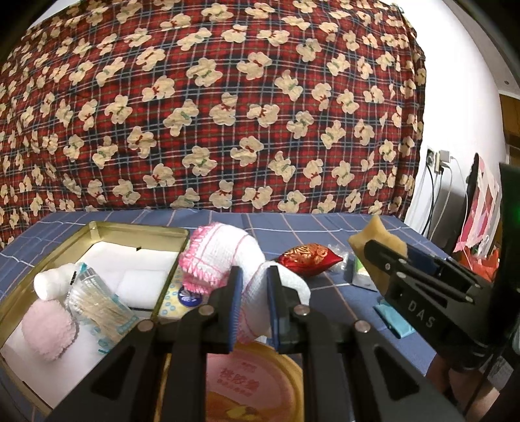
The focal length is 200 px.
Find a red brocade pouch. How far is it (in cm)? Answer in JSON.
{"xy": [309, 260], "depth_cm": 26.3}
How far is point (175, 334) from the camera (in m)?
0.07
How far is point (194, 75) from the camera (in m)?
0.33
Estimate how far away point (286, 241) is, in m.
0.38
